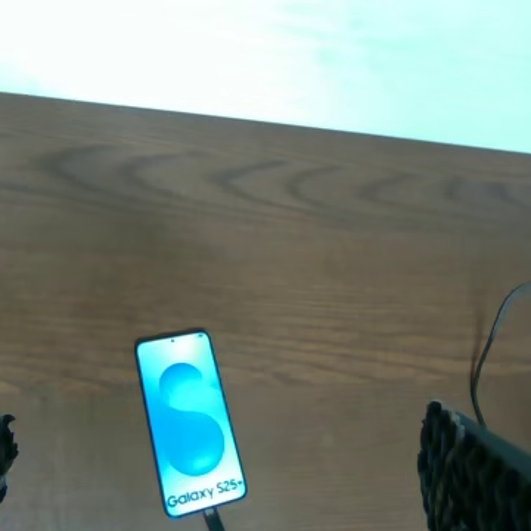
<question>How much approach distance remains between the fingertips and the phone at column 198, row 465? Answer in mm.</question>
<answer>The gripper's remaining advance to be level with the phone at column 198, row 465 is 232 millimetres.</answer>
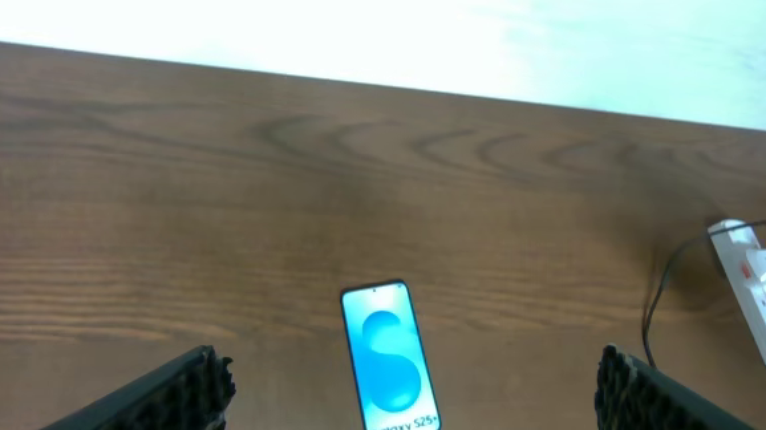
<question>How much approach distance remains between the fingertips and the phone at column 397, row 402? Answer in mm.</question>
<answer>The gripper's remaining advance to be level with the phone at column 397, row 402 is 232 millimetres.</answer>
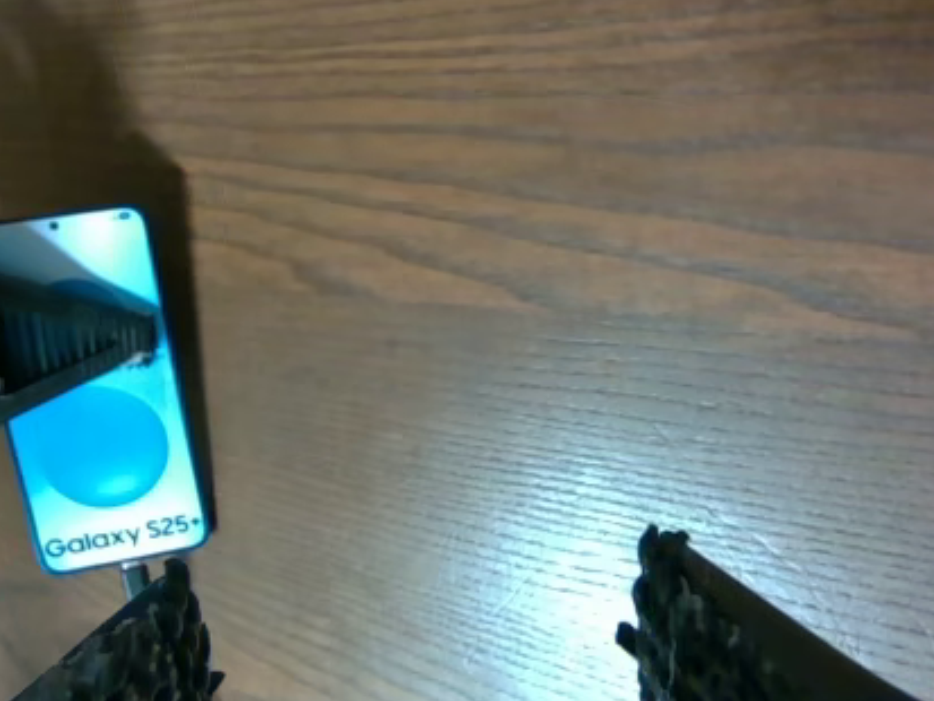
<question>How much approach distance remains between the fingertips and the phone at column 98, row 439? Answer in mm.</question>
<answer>The gripper's remaining advance to be level with the phone at column 98, row 439 is 202 millimetres.</answer>
